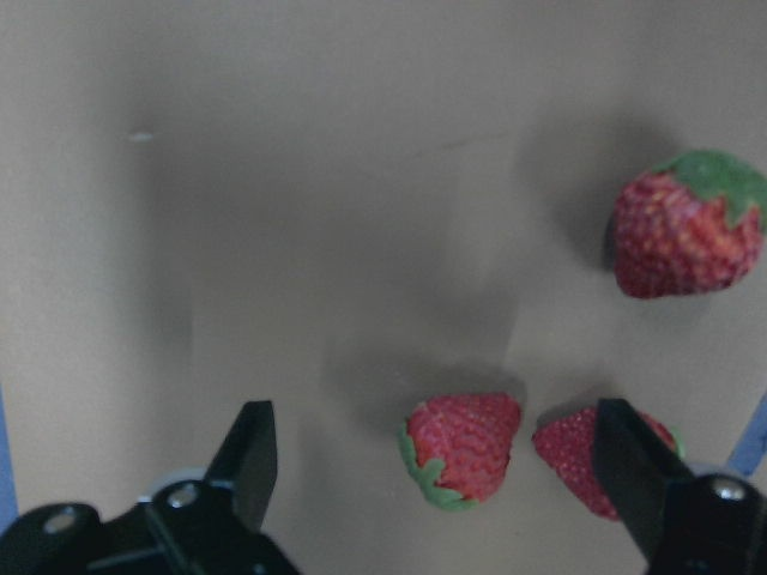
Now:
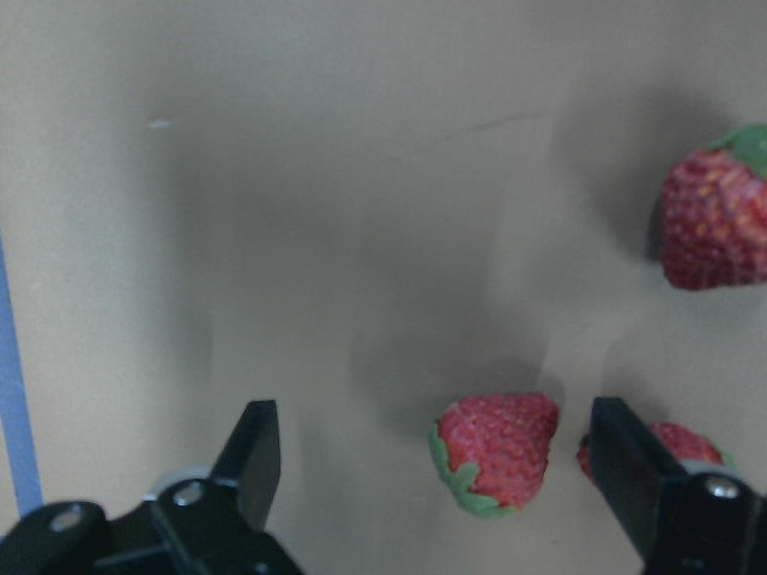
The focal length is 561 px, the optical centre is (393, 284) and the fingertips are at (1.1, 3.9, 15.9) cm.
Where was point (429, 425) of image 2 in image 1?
[398, 423]
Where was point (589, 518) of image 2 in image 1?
[549, 509]
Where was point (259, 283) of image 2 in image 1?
[235, 288]
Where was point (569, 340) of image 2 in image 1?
[530, 343]
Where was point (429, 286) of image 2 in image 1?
[399, 293]
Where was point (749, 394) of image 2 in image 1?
[696, 394]
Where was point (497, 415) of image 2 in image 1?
[463, 413]
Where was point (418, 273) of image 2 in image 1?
[389, 280]
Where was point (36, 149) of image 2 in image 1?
[18, 158]
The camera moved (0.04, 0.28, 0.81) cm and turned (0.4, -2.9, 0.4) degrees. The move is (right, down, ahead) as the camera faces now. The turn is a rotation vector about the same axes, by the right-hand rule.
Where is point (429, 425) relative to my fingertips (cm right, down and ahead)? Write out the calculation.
In image 1: (398, 423)
Lens distortion: small
With the camera's turn undone = (398, 423) rotated by (-0.4, 2.9, -0.4) degrees = (427, 427)
Parallax in x = 427 − 429 = -2 px, too small to triangulate
Depth by eye ≈ 16.5 cm
Right of the camera = (x − centre x) × depth ÷ focal length = (429 − 393) × 16.5 ÷ 561 = 1.1 cm
Down from the camera = (y − centre y) × depth ÷ focal length = (425 − 284) × 16.5 ÷ 561 = 4.1 cm
From the fingertips = (right, down, depth) − fingertips = (1.1, 4.1, 16.5) − (1.1, 3.9, 15.9) = (0.0, 0.2, 0.6) cm
Between the fingers? maybe
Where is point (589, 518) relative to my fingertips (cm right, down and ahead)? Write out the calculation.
In image 1: (549, 509)
Lens distortion: small
With the camera's turn undone = (549, 509) rotated by (-0.4, 2.9, -0.4) degrees = (582, 516)
Parallax in x = 582 − 589 = -7 px, too small to triangulate
Depth by eye ≈ 17.6 cm
Right of the camera = (x − centre x) × depth ÷ focal length = (589 − 393) × 17.6 ÷ 561 = 6.1 cm
Down from the camera = (y − centre y) × depth ÷ focal length = (518 − 284) × 17.6 ÷ 561 = 7.3 cm
From the fingertips = (right, down, depth) − fingertips = (6.1, 7.3, 17.6) − (1.1, 3.9, 15.9) = (5.0, 3.4, 1.7) cm
Between the fingers? no
